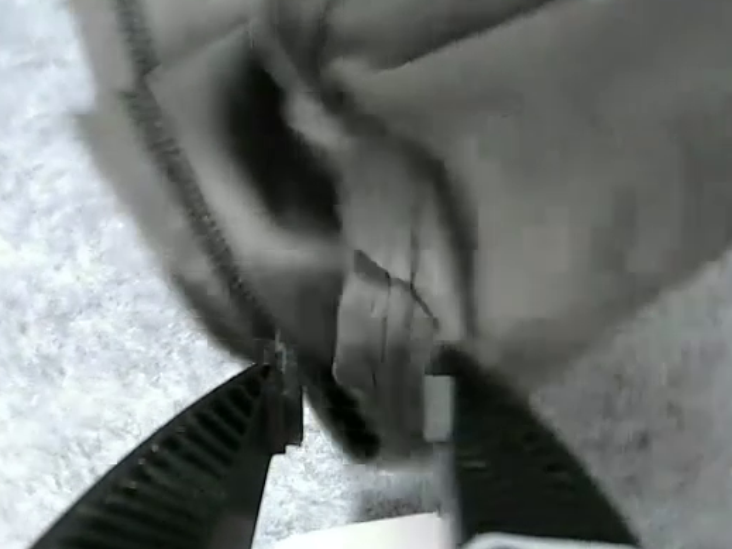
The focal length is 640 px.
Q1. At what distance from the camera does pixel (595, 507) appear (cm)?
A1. 8.8cm

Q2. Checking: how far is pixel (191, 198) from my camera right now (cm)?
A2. 14.8cm

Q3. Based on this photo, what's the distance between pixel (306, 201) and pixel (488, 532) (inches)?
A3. 3.5in

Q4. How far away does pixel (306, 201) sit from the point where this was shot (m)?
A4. 0.149m

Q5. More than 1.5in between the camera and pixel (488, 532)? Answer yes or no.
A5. Yes

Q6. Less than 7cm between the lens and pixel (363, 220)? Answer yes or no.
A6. No

